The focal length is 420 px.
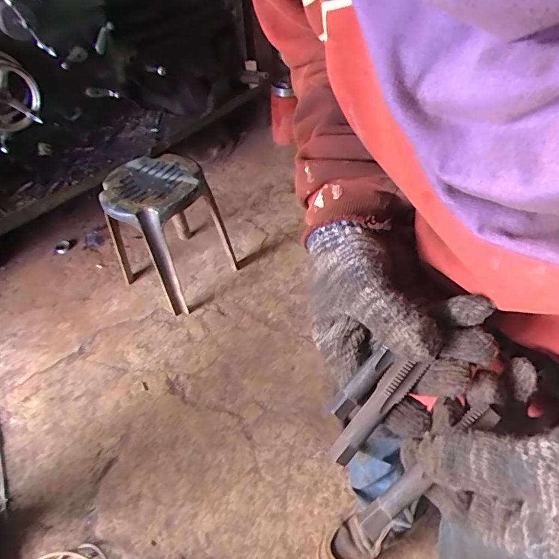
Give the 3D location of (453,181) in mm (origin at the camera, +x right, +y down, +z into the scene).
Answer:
(77, -44, 188)

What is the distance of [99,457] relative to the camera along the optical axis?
1.115 metres

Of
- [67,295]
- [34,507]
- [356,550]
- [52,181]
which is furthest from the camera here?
[52,181]

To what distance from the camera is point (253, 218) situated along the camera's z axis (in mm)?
1766

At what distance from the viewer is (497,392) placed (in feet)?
0.849

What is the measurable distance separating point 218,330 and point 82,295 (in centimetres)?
51.3

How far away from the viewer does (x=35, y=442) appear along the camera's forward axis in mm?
1125

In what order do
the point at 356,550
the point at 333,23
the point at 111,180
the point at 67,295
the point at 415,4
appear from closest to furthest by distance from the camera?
1. the point at 415,4
2. the point at 333,23
3. the point at 356,550
4. the point at 111,180
5. the point at 67,295

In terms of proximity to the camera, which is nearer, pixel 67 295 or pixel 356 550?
pixel 356 550

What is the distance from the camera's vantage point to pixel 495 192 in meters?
0.171

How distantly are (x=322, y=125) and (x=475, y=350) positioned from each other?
0.699 ft

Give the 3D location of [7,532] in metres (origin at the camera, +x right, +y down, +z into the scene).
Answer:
(-0.615, 0.573, 0.952)

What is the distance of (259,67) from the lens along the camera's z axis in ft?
6.150

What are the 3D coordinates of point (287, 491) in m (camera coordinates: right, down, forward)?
(0.021, 0.531, 1.053)

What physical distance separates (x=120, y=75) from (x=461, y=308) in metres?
1.441

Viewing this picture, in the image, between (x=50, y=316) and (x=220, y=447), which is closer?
(x=220, y=447)

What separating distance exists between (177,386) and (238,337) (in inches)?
9.65

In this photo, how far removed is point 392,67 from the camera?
0.601 feet

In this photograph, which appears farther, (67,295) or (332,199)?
(67,295)

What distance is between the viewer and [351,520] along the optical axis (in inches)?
37.69

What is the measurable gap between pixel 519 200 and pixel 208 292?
1.383m

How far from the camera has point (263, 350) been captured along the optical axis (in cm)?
133.2

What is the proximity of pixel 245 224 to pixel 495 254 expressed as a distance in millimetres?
1543
